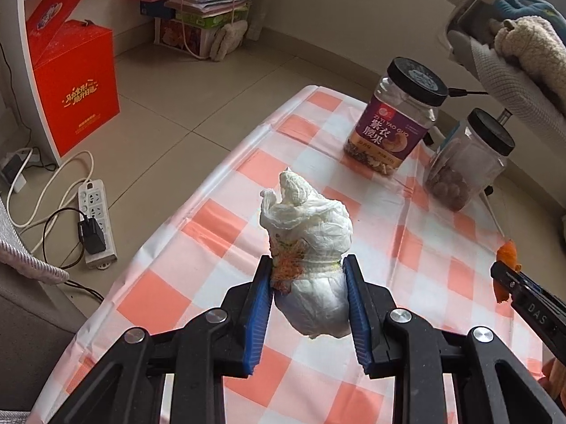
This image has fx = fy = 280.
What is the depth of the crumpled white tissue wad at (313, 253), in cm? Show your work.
True span ≈ 3.1 cm
Edges: (271, 253), (346, 253)
Apparent span = 346 - 271 = 75 px
Distance = focal length * true span / apparent span = 280 * 3.1 / 75 = 11.6 cm
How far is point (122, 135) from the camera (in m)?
0.649
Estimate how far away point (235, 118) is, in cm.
83.0
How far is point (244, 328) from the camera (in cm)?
7.3
